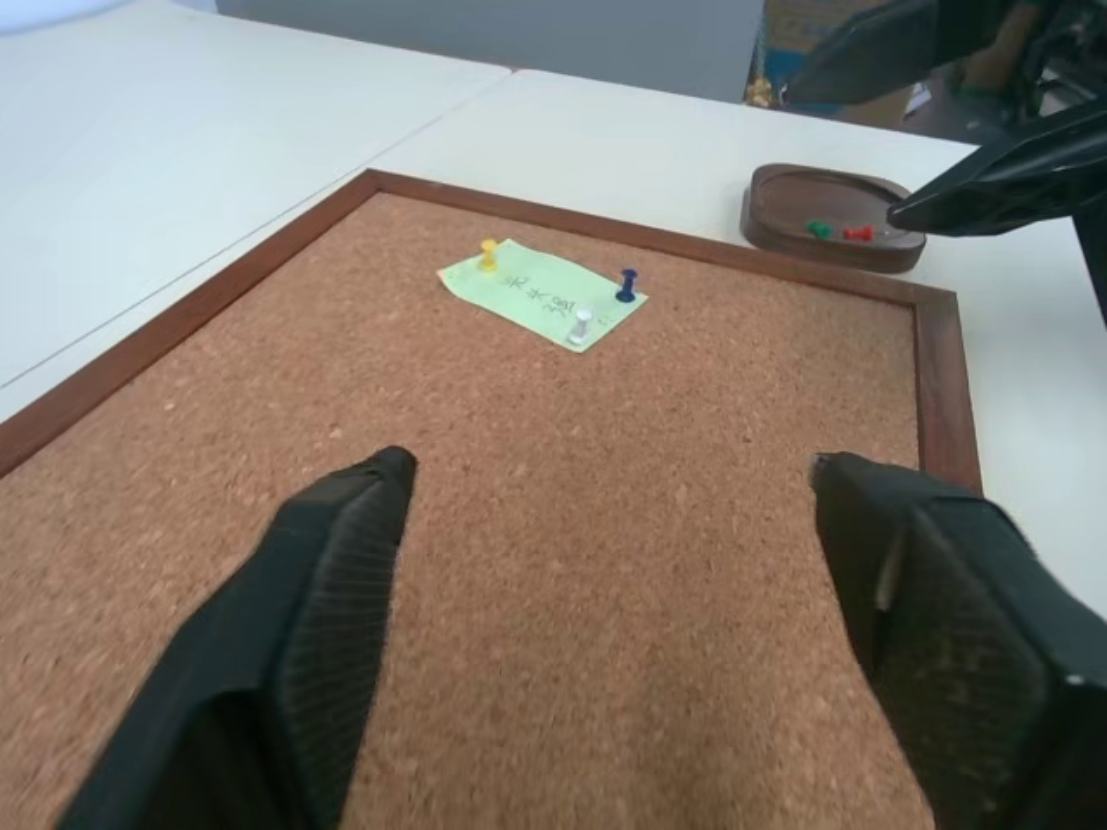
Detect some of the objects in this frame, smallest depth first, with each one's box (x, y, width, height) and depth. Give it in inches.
framed cork board: [0, 171, 981, 657], 6.9 in
white push pin: [567, 308, 25, 38], 10.0 in
green paper note: [438, 240, 209, 113], 11.1 in
brown tray: [742, 164, 183, 109], 14.3 in

